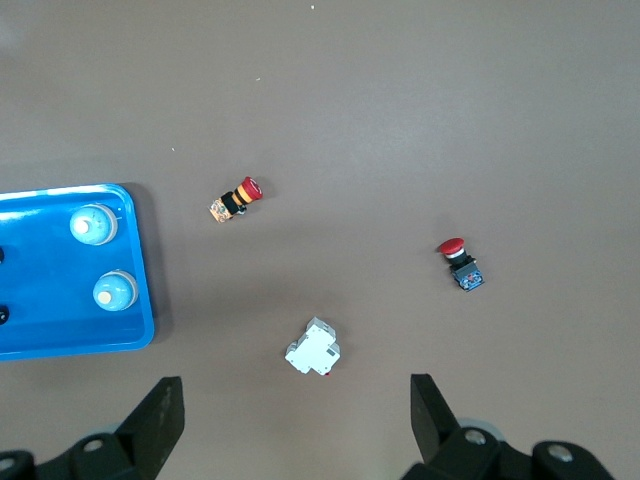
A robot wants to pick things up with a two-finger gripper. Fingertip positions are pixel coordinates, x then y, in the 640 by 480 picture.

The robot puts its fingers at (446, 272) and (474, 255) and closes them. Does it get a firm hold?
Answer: Yes

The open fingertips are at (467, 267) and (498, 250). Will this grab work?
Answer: No

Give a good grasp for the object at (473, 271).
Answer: [[443, 271], [476, 254]]

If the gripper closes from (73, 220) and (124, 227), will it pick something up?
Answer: Yes

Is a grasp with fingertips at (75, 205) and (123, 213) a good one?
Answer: Yes

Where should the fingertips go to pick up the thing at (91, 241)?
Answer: [[82, 201], [108, 248]]

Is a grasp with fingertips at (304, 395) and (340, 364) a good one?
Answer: No

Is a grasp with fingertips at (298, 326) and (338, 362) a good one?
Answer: Yes

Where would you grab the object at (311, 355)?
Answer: [[285, 343], [341, 348]]

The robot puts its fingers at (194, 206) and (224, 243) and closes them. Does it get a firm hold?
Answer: No

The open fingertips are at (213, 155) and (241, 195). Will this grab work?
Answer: No

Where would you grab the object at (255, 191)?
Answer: [[226, 185], [250, 217]]

